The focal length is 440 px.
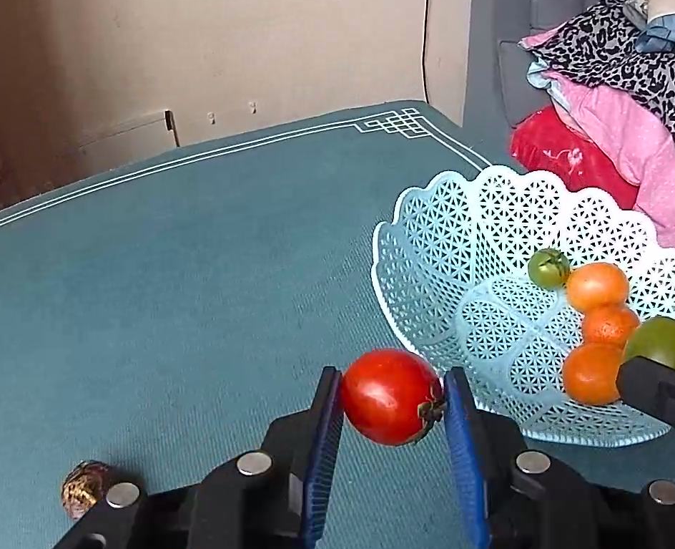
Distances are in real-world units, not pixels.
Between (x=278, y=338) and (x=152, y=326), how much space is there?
0.09 m

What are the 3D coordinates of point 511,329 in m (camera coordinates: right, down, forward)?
(0.107, 0.034, 0.255)

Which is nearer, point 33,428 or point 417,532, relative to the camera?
point 417,532

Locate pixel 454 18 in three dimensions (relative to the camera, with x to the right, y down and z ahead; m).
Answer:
(0.410, -0.952, 1.397)

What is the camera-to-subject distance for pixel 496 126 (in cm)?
150.5

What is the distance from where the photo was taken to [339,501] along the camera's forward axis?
0.20 m

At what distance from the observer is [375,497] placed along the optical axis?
0.20 meters

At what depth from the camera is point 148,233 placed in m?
0.36

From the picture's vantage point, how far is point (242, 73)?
126.4 centimetres

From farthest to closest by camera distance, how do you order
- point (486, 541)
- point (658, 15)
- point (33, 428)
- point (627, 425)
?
point (658, 15) → point (33, 428) → point (627, 425) → point (486, 541)

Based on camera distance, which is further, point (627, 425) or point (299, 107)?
point (299, 107)

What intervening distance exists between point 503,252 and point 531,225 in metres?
0.03

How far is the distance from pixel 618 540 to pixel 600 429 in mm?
139

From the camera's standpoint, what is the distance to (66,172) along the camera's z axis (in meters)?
1.21

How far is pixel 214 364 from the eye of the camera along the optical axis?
0.26m

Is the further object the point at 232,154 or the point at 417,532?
the point at 232,154

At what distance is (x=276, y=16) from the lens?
1185mm

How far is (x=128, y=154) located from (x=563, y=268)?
1355 millimetres

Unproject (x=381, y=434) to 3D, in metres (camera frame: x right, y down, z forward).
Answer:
(0.011, 0.041, 0.107)

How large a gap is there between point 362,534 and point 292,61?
1387mm

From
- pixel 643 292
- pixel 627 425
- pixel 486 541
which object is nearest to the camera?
pixel 486 541

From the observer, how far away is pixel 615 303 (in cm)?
23.7

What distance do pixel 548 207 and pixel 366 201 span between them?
0.15 m
